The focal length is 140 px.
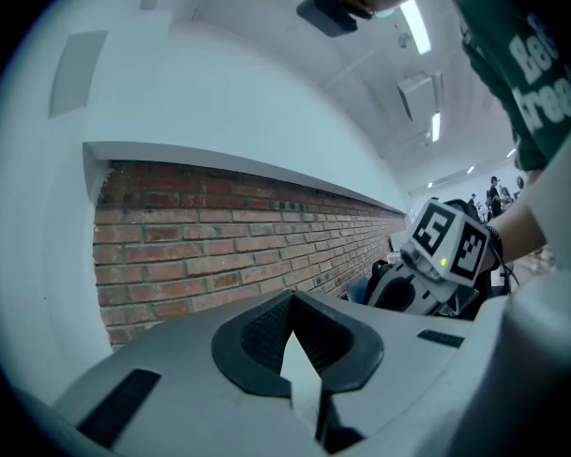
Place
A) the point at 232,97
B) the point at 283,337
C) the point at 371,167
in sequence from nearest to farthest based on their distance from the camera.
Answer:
the point at 283,337 < the point at 232,97 < the point at 371,167

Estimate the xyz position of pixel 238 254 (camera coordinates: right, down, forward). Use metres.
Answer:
(-0.173, 0.097, 0.506)

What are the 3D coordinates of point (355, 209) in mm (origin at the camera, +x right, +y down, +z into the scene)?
(658, -174, 1235)

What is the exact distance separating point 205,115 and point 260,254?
0.555 m

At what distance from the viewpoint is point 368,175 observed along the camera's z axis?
135.4 cm

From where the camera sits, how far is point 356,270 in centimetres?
98.6

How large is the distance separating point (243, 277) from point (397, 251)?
1.996 metres

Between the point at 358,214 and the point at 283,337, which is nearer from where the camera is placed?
the point at 283,337

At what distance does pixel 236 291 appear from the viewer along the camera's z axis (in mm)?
466

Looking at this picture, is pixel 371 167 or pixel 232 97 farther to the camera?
pixel 371 167

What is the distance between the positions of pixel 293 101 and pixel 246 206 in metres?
0.853

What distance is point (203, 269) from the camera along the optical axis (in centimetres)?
42.0

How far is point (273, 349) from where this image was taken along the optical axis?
0.082m

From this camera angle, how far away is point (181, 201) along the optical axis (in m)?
0.419

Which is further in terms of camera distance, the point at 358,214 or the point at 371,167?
the point at 371,167

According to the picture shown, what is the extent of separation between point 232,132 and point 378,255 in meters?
1.627

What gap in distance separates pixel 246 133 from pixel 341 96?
2.215 metres

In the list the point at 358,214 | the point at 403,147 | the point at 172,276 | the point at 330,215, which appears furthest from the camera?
the point at 403,147

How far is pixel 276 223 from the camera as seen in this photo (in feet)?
2.112

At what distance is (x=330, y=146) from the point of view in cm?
90.7

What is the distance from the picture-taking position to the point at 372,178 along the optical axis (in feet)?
4.779

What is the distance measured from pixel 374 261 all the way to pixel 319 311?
147.2cm

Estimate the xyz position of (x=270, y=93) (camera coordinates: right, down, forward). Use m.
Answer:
(-0.094, -0.802, 0.643)
